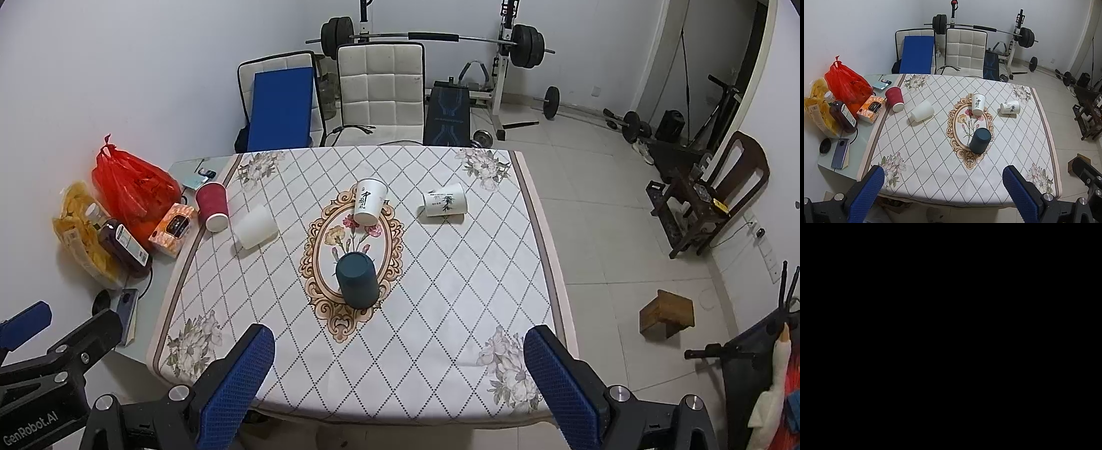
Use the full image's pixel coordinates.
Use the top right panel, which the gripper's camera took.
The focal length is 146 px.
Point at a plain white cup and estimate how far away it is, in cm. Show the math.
Position in the image: (922, 111)
Edge pixels: (912, 118), (931, 105)
Size in pixels = √((931 - 912)² + (118 - 105)²) = 23 px
Real size ≈ 10.2 cm
Distance from the camera = focal length · real size / size in pixels = 146 · 10.2 / 23 = 64.7 cm
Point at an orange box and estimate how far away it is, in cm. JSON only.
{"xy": [870, 109], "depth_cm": 63.9}
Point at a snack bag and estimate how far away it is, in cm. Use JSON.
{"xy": [818, 107], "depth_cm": 43.4}
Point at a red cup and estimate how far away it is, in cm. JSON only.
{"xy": [894, 98], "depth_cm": 65.9}
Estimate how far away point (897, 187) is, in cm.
48.3
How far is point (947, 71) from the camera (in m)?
1.380
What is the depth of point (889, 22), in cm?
103.3
